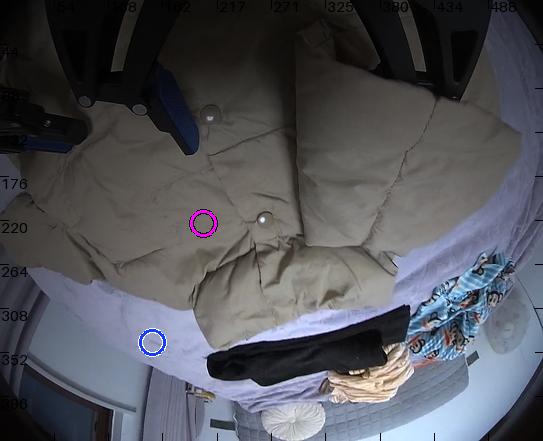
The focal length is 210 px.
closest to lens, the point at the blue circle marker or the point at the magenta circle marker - the point at the magenta circle marker
